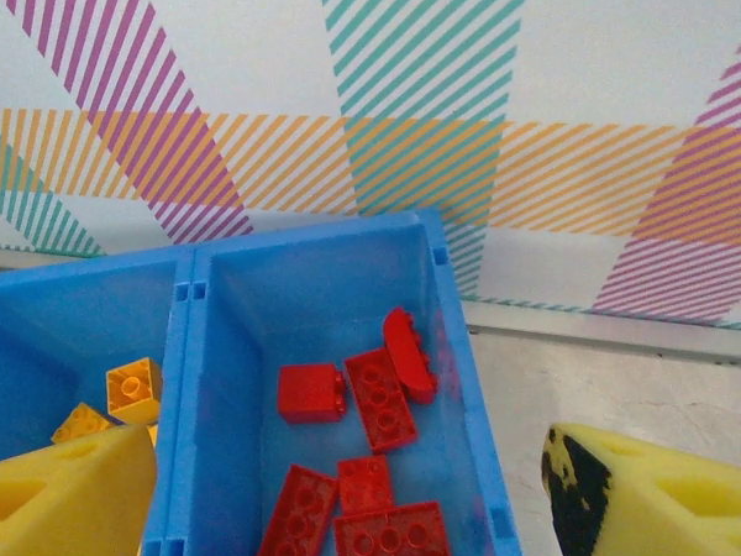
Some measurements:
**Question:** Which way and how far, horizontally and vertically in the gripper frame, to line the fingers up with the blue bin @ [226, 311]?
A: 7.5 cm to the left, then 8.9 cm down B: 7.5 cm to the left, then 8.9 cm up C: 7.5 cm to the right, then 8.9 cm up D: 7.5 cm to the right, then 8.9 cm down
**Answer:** A: 7.5 cm to the left, then 8.9 cm down

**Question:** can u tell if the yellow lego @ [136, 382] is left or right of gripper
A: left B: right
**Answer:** A: left

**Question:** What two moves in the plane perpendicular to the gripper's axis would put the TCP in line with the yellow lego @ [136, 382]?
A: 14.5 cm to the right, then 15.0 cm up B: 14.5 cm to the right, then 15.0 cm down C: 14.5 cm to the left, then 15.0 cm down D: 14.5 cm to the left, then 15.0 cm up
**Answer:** C: 14.5 cm to the left, then 15.0 cm down

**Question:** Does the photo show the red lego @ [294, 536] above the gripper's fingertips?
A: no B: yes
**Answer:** A: no

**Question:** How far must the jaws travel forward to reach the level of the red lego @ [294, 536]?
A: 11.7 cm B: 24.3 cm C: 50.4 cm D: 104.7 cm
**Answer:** A: 11.7 cm

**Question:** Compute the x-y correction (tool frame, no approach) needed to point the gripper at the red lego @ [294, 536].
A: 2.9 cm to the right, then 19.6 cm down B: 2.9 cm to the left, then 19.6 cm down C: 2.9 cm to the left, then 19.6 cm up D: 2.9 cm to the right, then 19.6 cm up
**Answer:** B: 2.9 cm to the left, then 19.6 cm down

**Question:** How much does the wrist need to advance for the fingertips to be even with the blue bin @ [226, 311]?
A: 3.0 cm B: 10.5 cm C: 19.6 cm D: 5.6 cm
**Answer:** C: 19.6 cm

